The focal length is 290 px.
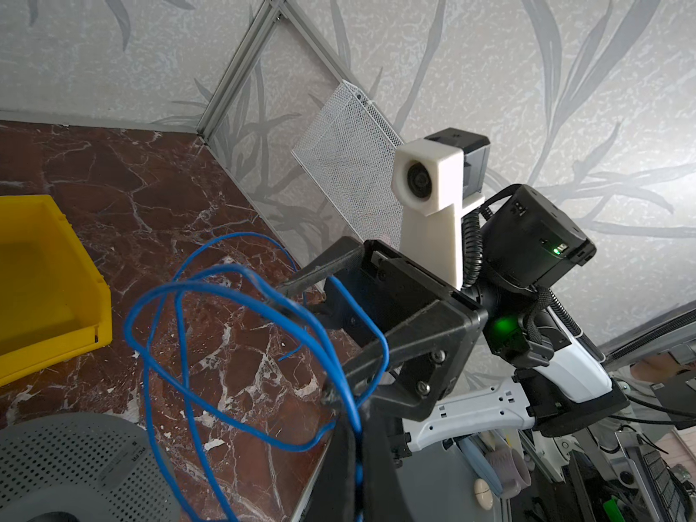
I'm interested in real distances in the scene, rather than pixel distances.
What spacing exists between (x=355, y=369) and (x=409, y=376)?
0.169 feet

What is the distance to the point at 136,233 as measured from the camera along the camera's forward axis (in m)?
0.512

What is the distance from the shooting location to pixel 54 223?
0.369 m

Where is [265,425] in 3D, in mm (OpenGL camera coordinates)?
(-133, -249, -481)

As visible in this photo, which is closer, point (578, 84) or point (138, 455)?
point (138, 455)

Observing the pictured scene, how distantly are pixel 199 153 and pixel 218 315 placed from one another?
1.371 feet

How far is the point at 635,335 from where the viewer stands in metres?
0.589

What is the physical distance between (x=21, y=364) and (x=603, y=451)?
101.4 centimetres

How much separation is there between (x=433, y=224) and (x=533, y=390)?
383 millimetres

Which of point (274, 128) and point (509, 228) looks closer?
point (509, 228)

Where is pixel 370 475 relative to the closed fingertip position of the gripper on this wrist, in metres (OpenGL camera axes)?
(0.002, 0.005, 0.028)

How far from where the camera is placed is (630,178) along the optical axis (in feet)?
1.725

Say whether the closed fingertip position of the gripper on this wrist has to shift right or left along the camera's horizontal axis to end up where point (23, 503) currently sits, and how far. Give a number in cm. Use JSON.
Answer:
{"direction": "left", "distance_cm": 26.3}

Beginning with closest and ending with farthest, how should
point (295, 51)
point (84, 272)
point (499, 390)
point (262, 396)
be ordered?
point (84, 272)
point (499, 390)
point (262, 396)
point (295, 51)

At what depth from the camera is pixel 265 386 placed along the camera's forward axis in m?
0.521

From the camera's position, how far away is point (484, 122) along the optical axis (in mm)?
591

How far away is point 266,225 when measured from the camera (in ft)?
2.509

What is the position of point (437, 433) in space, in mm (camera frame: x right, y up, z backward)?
(139, -250, -449)

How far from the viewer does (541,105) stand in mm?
546

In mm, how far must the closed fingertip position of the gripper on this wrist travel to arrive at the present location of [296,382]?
514

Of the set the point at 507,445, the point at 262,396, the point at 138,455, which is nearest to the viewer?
the point at 138,455

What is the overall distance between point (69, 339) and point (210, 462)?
22.3cm

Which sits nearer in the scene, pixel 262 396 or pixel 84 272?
pixel 84 272

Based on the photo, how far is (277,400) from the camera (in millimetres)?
521

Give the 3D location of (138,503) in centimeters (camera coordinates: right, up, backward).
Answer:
(-20.0, -21.7, -28.9)

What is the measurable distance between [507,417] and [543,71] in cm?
57.5

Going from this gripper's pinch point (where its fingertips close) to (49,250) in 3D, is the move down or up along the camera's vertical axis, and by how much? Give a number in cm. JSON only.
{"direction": "up", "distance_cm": 6.3}
